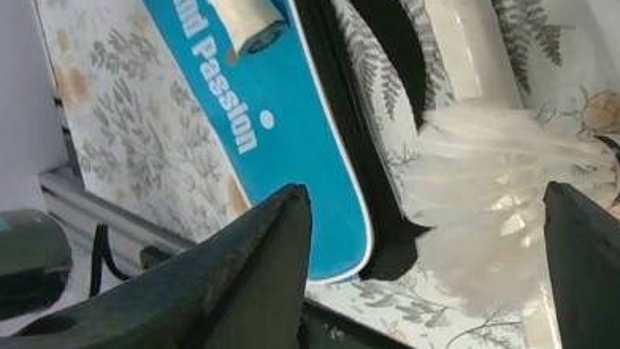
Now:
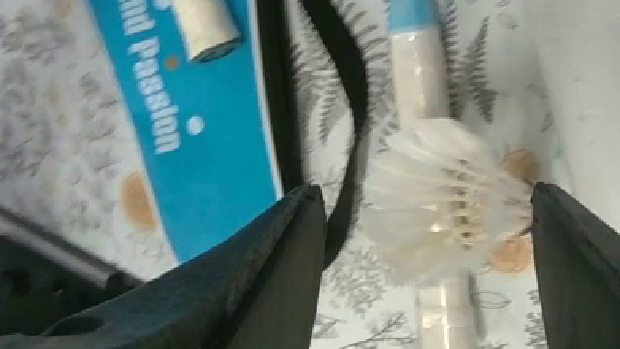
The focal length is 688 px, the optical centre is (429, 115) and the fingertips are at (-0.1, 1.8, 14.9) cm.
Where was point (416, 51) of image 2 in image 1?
out of view
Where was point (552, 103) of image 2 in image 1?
[603, 34]
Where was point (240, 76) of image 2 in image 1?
[294, 61]
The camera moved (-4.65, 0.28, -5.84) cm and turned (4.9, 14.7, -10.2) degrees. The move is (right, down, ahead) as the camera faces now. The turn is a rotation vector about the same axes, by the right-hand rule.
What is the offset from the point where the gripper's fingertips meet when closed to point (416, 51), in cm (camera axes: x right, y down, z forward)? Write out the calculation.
In image 1: out of view, so can't triangulate
Depth by eye ≈ 31.7 cm
Right of the camera = (x − centre x) × depth / focal length = (416 − 429) × 31.7 / 688 = -0.6 cm
Down from the camera = (y − centre y) × depth / focal length = (51 − 115) × 31.7 / 688 = -2.9 cm
From the fingertips = (right, down, depth) − fingertips = (-0.6, -2.9, 31.7) − (-0.1, 1.8, 14.9) = (-0.5, -4.7, 16.8) cm
Between the fingers? no
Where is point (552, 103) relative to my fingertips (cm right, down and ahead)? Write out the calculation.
In image 1: (603, 34)
Lens distortion: small
With the camera's turn undone = (603, 34) rotated by (-4.9, -14.7, 10.2) degrees = (429, 110)
Shift in x = 429 − 552 = -123 px
Pixels from centre = 429 − 429 = 0 px
Depth = (focal length × move right − pixels from centre × move ahead) / shift = (688 × (-4.65) − 0 × (-5.84)) / (-123) = (-3199.2 − 0) / (-123) = -3199.2 / (-123) = 26.0 cm
Right of the camera = (x − centre x) × depth / focal length = (552 − 429) × 26.0 / 688 = 4.6 cm
Down from the camera = (y − centre y) × depth / focal length = (103 − 115) × 26.0 / 688 = -0.5 cm
From the fingertips = (right, down, depth) − fingertips = (4.6, -0.5, 26.0) − (-0.1, 1.8, 14.9) = (4.7, -2.3, 11.1) cm
Between the fingers? no
